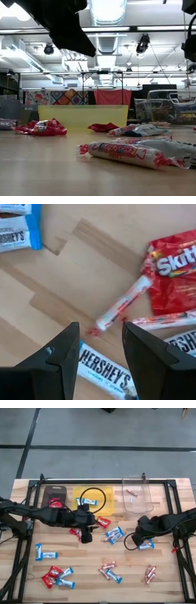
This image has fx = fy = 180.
Determine, in the wrist camera frame, whether the TCP must shift up or down to point straight at the blue bar at (103, 365).
=> down
What forward distance along the gripper's axis separates the fingertips from the blue bar at (103, 365)? Measure in mm.
=> 42
